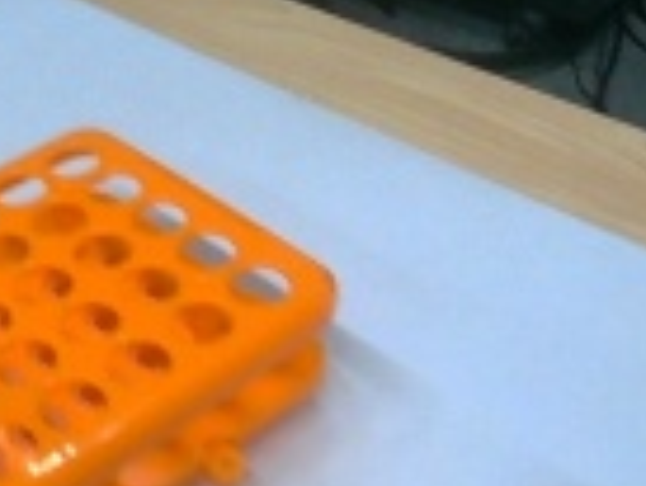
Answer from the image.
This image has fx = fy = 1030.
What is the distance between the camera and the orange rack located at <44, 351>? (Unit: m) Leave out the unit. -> 0.276
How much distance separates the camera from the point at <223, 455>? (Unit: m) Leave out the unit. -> 0.289
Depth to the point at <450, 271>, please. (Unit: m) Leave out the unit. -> 0.381
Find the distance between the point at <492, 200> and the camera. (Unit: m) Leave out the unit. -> 0.413
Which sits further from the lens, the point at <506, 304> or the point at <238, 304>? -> point at <506, 304>
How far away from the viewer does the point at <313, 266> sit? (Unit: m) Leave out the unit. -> 0.304
